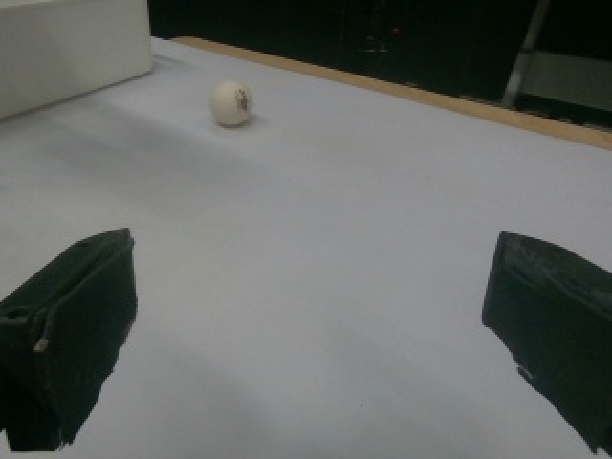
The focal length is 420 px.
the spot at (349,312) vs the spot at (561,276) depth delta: 14.9 centimeters
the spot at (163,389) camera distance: 17.8 centimeters
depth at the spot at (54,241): 24.7 centimeters
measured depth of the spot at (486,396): 18.9 centimeters
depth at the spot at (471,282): 24.4 centimeters
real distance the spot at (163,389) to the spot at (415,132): 31.1 centimeters
